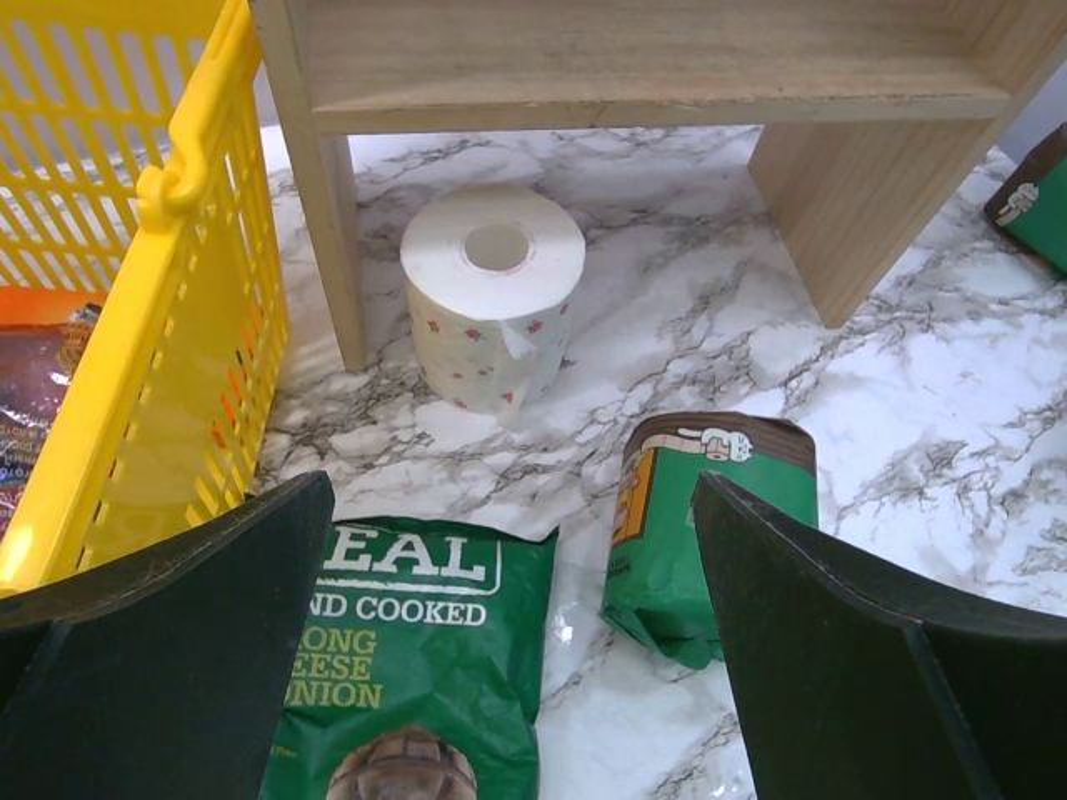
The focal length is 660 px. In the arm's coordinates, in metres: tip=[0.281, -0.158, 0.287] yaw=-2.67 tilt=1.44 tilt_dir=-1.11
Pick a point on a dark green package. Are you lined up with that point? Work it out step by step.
Dark green package: at (424, 632)
Spot straight below the gripper: (478, 673)
Gap right in the picture ≈ -0.030 m
Gap up in the picture ≈ 0.021 m
Picture right, in the arm's axes = (cos(yaw), sin(yaw)) = (cos(-2.67), sin(-2.67)) = (-0.891, -0.454)
Picture up, in the arm's axes = (-sin(yaw), cos(yaw)) = (0.454, -0.891)
Move = gap right · picture right + gap up · picture up = -0.030 · (-0.891, -0.454) + 0.021 · (0.454, -0.891) = (0.036, -0.005) m
New position = tip + move = (0.281, -0.158) + (0.036, -0.005) = (0.317, -0.163) m
Length of the move = √(0.036² + (-0.005)²) = 0.036 m
Lined up (within 0.02 m)? 0.036 ≥ 0.02, so no
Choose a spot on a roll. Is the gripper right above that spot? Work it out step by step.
Roll: at (490, 254)
Spot straight below the gripper: (478, 673)
Gap right in the picture ≈ -0.005 m
Gap up in the picture ≈ 0.232 m
Picture right, in the arm's axes = (cos(yaw), sin(yaw)) = (cos(-2.67), sin(-2.67)) = (-0.891, -0.454)
Picture up, in the arm's axes = (-sin(yaw), cos(yaw)) = (0.454, -0.891)
Move = gap right · picture right + gap up · picture up = -0.005 · (-0.891, -0.454) + 0.232 · (0.454, -0.891) = (0.110, -0.204) m
New position = tip + move = (0.281, -0.158) + (0.110, -0.204) = (0.391, -0.362) m
Length of the move = √(0.110² + (-0.204)²) = 0.232 m
Lined up (within 0.02 m)? 0.232 ≥ 0.02, so no
